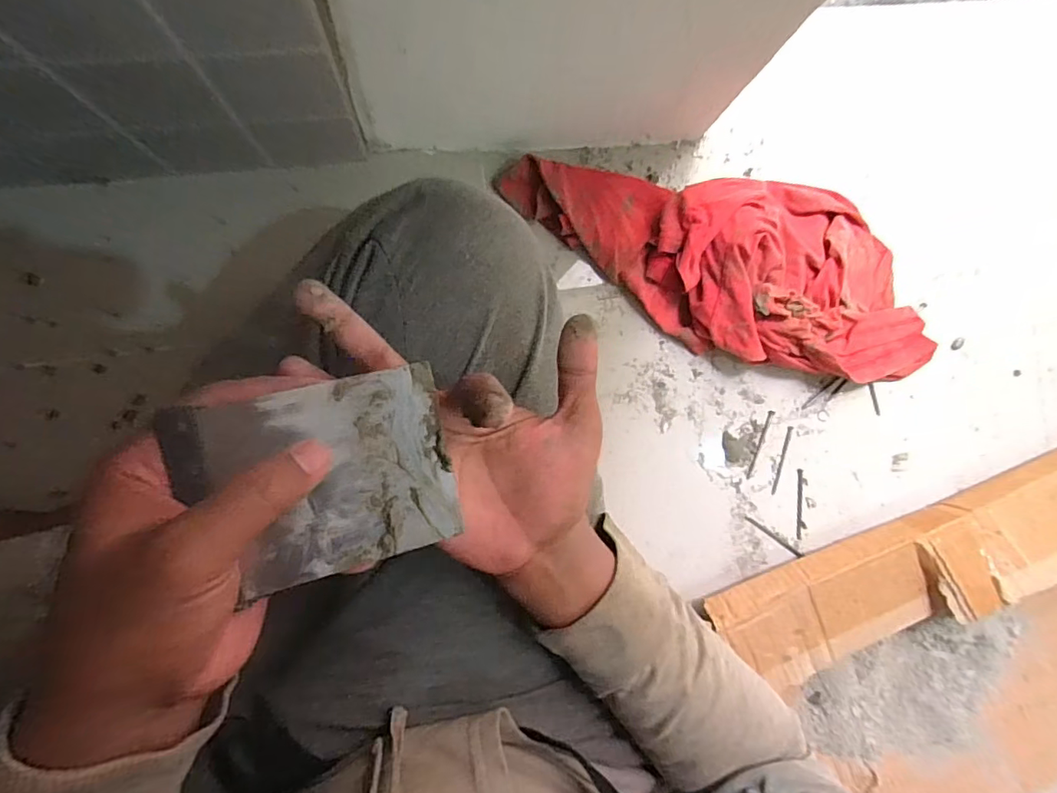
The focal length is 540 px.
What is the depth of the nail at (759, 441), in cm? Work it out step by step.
Endpoints: (772, 410), (747, 479)
Physical span: about 7.5 cm
Span in the image = sqrt((772 - 747)^2 + (479 - 410)^2) = 73 px
Distance from the camera = focal length * physical span / span in the image = 540 * 7.5 / 73 = 55.5 cm
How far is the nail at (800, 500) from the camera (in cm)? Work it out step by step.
Endpoints: (801, 469), (800, 539)
Physical span: about 7.4 cm
Span in the image = sqrt((801 - 800)^2 + (539 - 469)^2) = 70 px
Distance from the camera = focal length * physical span / span in the image = 540 * 7.4 / 70 = 57.1 cm
